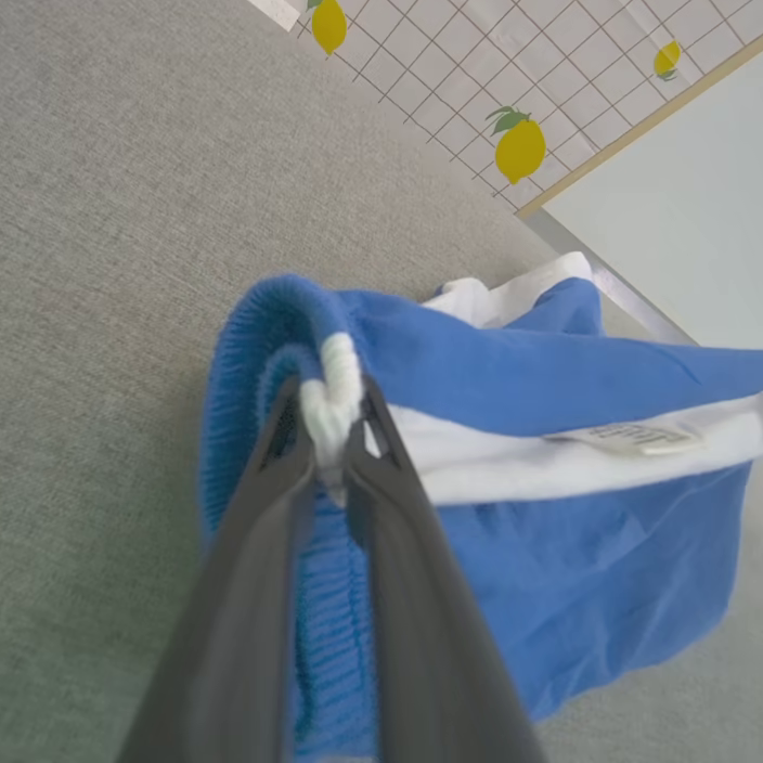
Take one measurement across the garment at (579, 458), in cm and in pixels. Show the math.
Physical span ≈ 18.4 cm
Edge pixels: (564, 257), (596, 685)
Span in the image = √((596 - 564)² + (685 - 257)²) = 429 px
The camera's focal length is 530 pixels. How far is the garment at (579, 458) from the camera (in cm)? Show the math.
Distance = focal length · physical span / span in the image = 530 · 18.4 / 429 = 22.7 cm
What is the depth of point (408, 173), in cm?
28.3
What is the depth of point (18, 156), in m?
0.154
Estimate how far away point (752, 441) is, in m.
0.159
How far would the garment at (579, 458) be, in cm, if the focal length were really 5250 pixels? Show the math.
Distance = focal length · physical span / span in the image = 5250 · 18.4 / 429 = 225.2 cm
